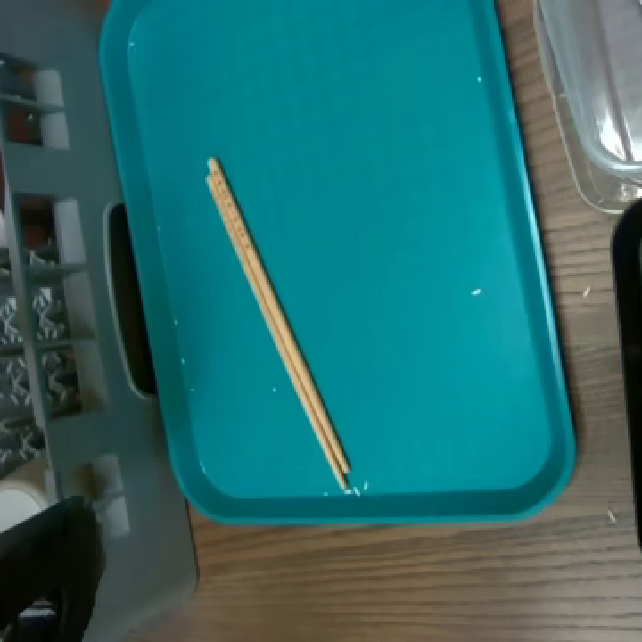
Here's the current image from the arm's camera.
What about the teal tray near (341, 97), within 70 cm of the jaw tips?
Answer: Yep
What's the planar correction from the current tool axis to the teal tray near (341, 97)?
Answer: Left by 2.4 cm, then up by 4.7 cm
